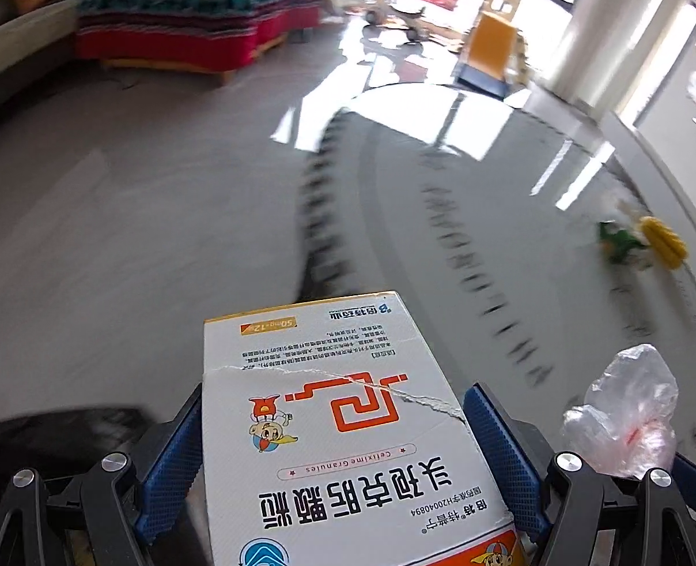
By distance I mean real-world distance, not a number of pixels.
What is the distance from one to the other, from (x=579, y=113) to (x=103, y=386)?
4175 millimetres

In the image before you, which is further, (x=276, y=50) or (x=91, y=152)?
(x=276, y=50)

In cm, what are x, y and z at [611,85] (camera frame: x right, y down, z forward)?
(261.2, -202.5, 239.6)

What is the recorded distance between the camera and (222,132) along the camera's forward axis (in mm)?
1002

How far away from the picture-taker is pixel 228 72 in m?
1.16

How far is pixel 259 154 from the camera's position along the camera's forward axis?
38.18 inches

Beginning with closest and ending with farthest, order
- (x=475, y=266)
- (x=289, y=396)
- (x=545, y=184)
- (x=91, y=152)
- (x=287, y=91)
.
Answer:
(x=289, y=396) < (x=475, y=266) < (x=545, y=184) < (x=91, y=152) < (x=287, y=91)

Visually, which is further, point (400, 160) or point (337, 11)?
point (337, 11)

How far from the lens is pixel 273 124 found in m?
1.09

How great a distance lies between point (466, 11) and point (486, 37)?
55.4 cm

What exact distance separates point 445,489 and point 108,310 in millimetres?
719

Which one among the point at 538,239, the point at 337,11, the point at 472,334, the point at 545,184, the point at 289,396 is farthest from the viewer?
the point at 337,11

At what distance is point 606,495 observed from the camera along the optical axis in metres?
0.06

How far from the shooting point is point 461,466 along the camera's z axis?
0.08 meters

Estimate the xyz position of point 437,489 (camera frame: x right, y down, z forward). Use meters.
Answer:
(0.021, 0.048, 0.071)

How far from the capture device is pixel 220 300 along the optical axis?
668 mm

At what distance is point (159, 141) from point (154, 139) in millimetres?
23

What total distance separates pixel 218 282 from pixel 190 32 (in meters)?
1.02

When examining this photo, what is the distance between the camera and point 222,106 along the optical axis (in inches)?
43.37

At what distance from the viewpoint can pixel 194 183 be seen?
2.763 ft

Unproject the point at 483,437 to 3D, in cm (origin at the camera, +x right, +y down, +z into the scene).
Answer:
(3.9, 4.4, 9.0)

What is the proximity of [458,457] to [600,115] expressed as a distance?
407.2 centimetres

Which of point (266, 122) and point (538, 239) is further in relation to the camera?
point (266, 122)
